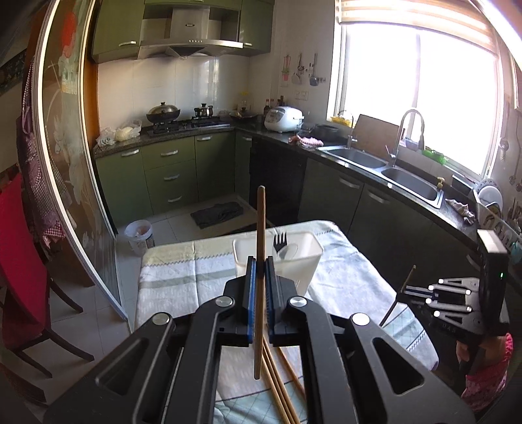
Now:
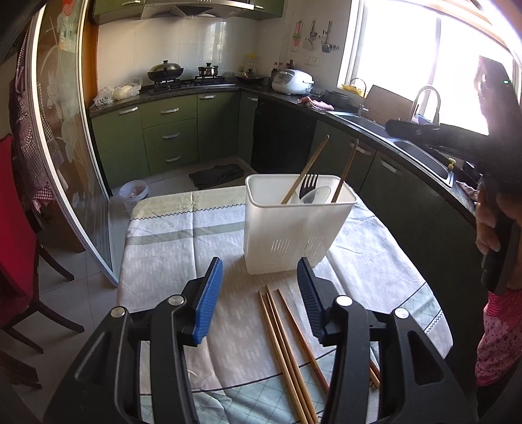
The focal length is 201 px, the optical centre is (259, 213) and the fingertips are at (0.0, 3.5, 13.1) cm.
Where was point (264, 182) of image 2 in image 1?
[245, 243]
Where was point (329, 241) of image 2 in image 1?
[305, 284]
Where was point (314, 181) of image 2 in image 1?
[284, 238]
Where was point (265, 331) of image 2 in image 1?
[256, 356]
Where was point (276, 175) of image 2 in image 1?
[255, 237]
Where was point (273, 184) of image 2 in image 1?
[252, 245]
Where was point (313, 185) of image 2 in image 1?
[284, 242]
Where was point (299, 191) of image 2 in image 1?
[274, 247]
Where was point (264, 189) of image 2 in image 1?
[245, 249]
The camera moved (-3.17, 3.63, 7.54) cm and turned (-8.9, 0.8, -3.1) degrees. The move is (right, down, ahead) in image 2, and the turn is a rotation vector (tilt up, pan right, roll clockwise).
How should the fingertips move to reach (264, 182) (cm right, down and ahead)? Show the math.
Same point in image 1: (245, 243)
Lens distortion: small
Without the rotation = (245, 243) rotated by (8.9, -0.8, 3.1) degrees = (242, 211)
Disparity in y = 211 − 182 = 29 px
Pixels from centre = 211 − 213 = -2 px
Depth = (focal length × move down − pixels from centre × move ahead) / disparity = (201 × 3.63 − (-2) × 7.54) / 29 = (729.63 − (-15.08)) / 29 = 744.71 / 29 = 25.7 cm
Right of the camera = (x − centre x) × depth / focal length = (264 − 259) × 25.7 / 201 = 0.6 cm
Down from the camera = (y − centre y) × depth / focal length = (182 − 213) × 25.7 / 201 = -4.0 cm
Offset = (right, down, depth) − fingertips = (0.6, -4.0, 25.7) − (0.0, 3.5, 13.1) = (0.6, -7.5, 12.6) cm
Would closing now pinch that exact spot? no
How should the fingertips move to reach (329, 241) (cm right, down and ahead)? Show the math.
Same point in image 1: (305, 284)
Lens distortion: small
Without the rotation = (305, 284) rotated by (8.9, -0.8, 3.1) degrees = (297, 252)
Disparity in x = 297 − 329 = -32 px
Pixels from centre = 297 − 259 = 38 px
Depth = (focal length × move right − pixels from centre × move ahead) / disparity = (201 × (-3.17) − 38 × 7.54) / (-32) = (-637.17 − 286.52) / (-32) = -923.69 / (-32) = 28.9 cm
Right of the camera ≈ 10.5 cm
Down from the camera ≈ 4.2 cm
Offset = (right, down, depth) − fingertips = (10.5, 4.2, 28.9) − (0.0, 3.5, 13.1) = (10.5, 0.7, 15.8) cm
Would closing now pinch that exact spot? no
